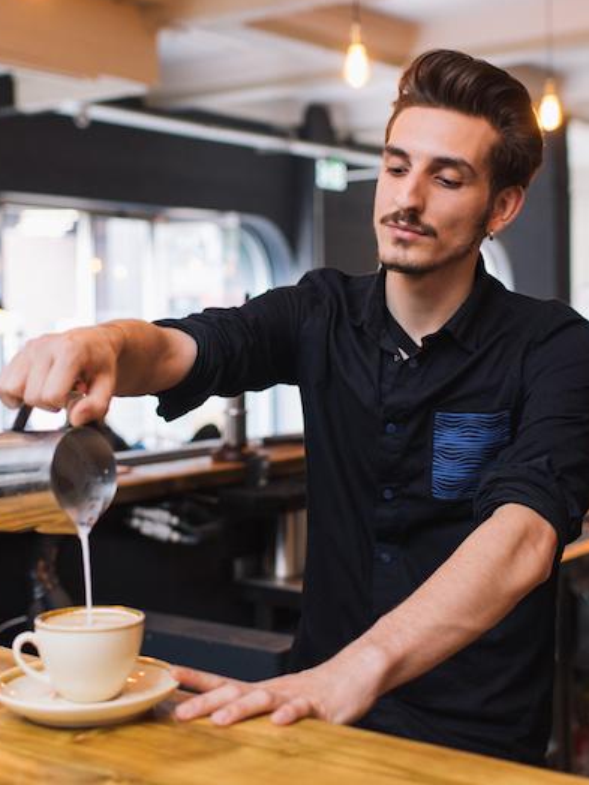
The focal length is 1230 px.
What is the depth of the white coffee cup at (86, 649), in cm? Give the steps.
Opposite edges: (11, 650), (140, 650)
Actual size: about 12.1 cm
Size in pixels = 140 - 11 = 129 px
Distance = focal length * actual size / size in pixels = 1230 * 12.1 / 129 = 115.4 cm
